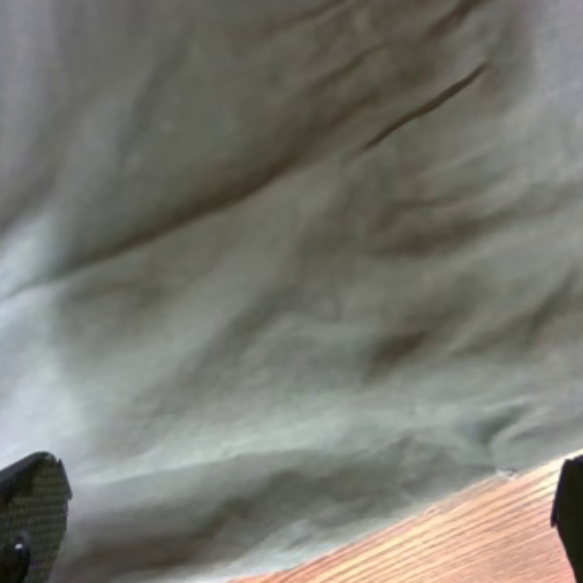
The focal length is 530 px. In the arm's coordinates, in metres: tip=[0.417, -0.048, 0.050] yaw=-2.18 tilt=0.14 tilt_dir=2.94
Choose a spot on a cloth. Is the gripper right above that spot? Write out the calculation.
Cloth: pixel (227, 242)
Spot straight below the gripper: (300, 307)
Gap right in the image ≈ -0.018 m
Gap up in the image ≈ 0.020 m
Image right, in the arm's axes = (cos(yaw), sin(yaw)) = (cos(-2.18), sin(-2.18)) = (-0.572, -0.820)
Image up, in the arm's axes = (-sin(yaw), cos(yaw)) = (0.820, -0.572)
Move = gap right * image right + gap up * image up = -0.018 * (-0.572, -0.820) + 0.020 * (0.820, -0.572) = (0.027, 0.003) m
Goal = tip + move = (0.417, -0.048) + (0.027, 0.003) = (0.444, -0.045) m
Length of the move = sqrt(0.027^2 + 0.003^2) = 0.027 m
Lined up (within 0.02 m)? 0.027 >= 0.02, so no
